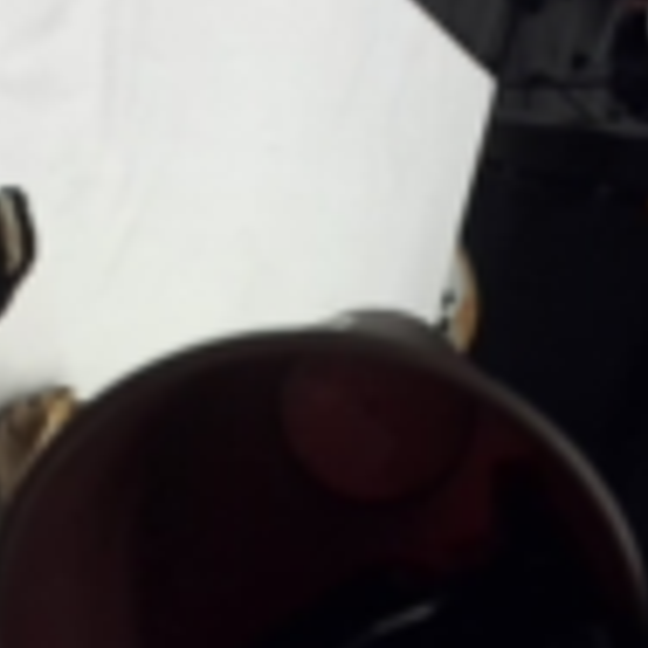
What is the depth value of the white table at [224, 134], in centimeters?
That's 53.0 centimeters.
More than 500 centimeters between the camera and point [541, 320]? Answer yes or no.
No.
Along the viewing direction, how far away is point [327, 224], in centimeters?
About 64.3 centimeters from the camera.
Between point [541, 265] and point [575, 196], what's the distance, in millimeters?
Roughly 230 millimeters in a straight line.
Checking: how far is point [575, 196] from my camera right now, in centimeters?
Around 248.6 centimeters.
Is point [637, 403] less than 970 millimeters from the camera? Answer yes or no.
No.
